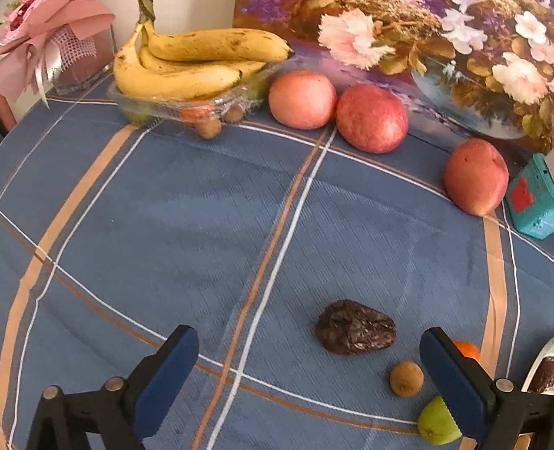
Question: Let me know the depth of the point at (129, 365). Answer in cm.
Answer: about 15.3 cm

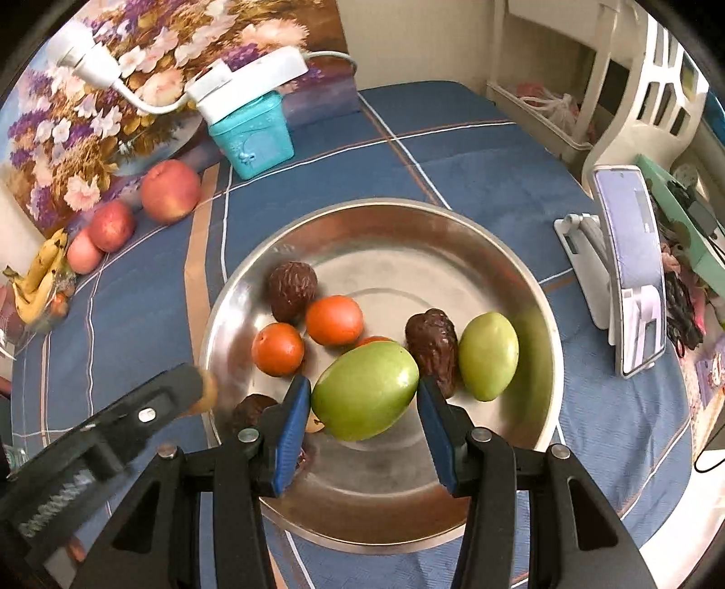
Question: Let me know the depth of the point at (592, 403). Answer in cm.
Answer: about 14.5 cm

